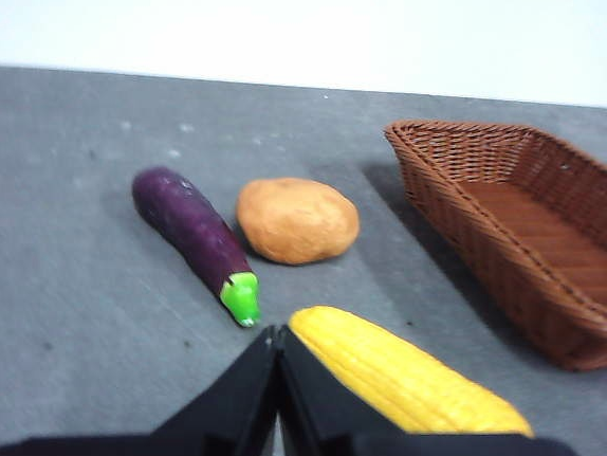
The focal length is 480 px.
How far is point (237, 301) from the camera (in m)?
0.285
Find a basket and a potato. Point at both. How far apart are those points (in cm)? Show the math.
Basket: at (522, 228), depth ≈ 44.5 cm
Potato: at (297, 218), depth ≈ 32.6 cm
Offset in the image plane ≈ 21.3 cm
Depth offset = 44.5 - 32.6 = 11.9 cm
Straight-line distance = sqrt(offset in the image plane^2 + depth offset^2) = sqrt(21.3^2 + 11.9^2) = 24.4 cm
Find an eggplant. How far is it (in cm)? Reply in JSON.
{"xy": [195, 238], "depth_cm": 31.5}
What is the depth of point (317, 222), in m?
0.329
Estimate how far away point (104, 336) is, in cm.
27.1
